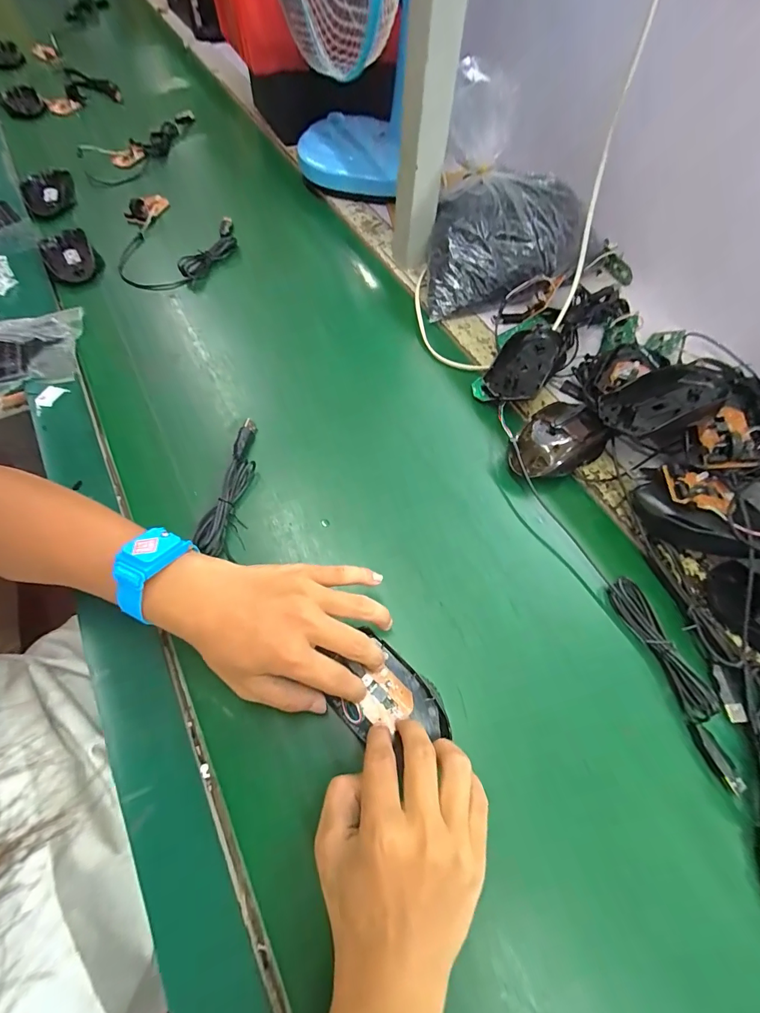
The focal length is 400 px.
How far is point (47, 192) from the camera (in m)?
0.578
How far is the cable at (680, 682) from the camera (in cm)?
31.2
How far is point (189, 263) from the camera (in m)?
0.540
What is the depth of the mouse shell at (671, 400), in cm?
38.6
